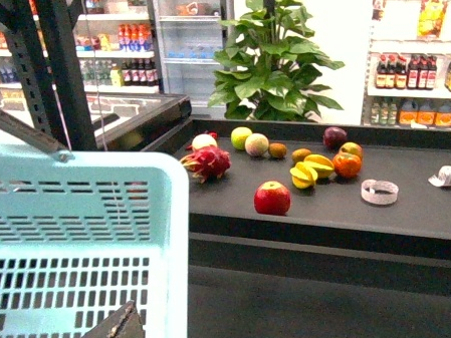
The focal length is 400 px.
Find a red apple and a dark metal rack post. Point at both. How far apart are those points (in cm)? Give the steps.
Red apple: at (272, 198), depth ≈ 101.6 cm
Dark metal rack post: at (54, 57), depth ≈ 74.4 cm
Offset in the image plane ≈ 48.3 cm
Depth offset = 101.6 − 74.4 = 27.2 cm
Straight-line distance = √(offset in the image plane² + depth offset²) = √(48.3² + 27.2²) = 55.4 cm
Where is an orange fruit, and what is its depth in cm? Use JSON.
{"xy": [349, 163], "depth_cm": 120.2}
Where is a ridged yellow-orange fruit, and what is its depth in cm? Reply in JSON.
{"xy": [316, 167], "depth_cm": 119.4}
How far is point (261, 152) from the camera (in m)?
1.38
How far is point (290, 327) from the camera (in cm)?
68.0
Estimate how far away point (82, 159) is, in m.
0.42
